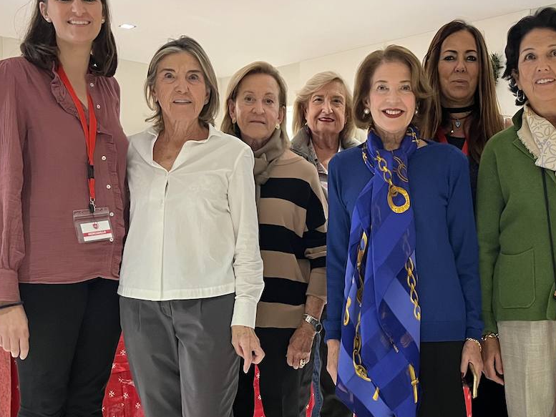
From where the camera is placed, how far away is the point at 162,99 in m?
2.12

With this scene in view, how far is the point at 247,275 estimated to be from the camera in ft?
6.61

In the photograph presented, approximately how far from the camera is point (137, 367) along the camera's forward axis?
6.72 feet

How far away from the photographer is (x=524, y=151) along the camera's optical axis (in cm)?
177

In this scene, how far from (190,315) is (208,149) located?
49 cm

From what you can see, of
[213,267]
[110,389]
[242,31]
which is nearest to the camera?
[213,267]

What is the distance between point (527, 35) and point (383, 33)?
5.06 meters

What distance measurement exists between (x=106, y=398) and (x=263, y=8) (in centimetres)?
393

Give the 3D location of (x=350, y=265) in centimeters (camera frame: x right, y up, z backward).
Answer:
(19, -15, -178)

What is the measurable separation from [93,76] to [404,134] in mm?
963

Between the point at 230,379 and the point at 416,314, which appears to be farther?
the point at 230,379

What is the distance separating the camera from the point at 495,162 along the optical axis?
5.96 feet

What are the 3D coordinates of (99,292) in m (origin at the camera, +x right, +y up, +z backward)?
(-0.51, -0.24, -2.04)

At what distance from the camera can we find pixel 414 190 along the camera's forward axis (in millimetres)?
1766

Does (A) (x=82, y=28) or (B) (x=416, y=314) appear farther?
(A) (x=82, y=28)

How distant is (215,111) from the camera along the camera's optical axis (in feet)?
7.15

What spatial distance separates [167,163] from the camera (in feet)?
6.87

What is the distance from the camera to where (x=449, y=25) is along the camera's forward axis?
2109 millimetres

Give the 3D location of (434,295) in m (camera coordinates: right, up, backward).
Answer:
(0.39, -0.22, -1.72)

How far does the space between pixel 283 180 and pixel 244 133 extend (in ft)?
0.80

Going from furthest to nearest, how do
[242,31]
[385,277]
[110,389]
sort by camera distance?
[242,31], [110,389], [385,277]

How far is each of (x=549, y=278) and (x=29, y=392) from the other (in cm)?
144
